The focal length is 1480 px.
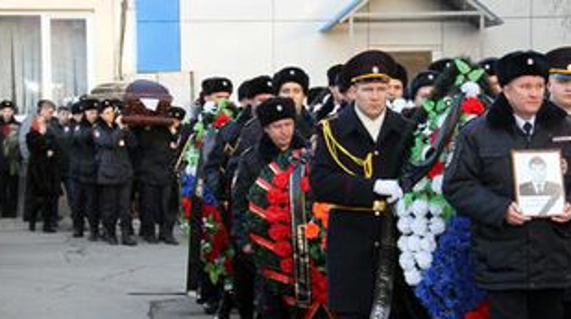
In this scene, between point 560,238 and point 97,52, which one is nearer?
point 560,238

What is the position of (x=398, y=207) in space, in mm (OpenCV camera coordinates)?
(629, 268, 8242)

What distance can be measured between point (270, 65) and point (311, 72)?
0.73 metres

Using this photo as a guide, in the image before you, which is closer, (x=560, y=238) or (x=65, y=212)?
(x=560, y=238)

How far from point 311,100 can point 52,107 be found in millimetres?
9602

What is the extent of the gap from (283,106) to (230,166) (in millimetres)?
1526

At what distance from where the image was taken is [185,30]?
2424 centimetres

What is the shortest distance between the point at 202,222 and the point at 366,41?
39.6 ft

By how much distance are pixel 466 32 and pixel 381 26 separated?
1.40m

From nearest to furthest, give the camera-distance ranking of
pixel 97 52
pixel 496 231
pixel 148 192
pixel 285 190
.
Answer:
1. pixel 496 231
2. pixel 285 190
3. pixel 148 192
4. pixel 97 52

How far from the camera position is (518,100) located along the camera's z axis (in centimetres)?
772

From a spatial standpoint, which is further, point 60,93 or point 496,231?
point 60,93

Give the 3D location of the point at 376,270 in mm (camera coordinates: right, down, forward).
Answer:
(501, 613, 8149)

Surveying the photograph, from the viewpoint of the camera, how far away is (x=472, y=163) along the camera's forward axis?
7.72 m

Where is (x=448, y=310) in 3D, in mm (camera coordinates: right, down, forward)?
(910, 847, 8236)

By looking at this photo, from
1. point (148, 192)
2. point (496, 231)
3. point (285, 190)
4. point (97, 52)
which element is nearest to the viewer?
point (496, 231)

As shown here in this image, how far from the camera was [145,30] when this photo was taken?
24358 millimetres

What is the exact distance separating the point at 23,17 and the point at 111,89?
259 cm

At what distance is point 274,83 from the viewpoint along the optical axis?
40.3 feet

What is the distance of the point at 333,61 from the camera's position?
2464cm

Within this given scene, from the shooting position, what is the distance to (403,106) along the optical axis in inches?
395

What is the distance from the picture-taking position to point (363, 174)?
8178mm

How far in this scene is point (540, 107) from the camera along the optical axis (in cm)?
781
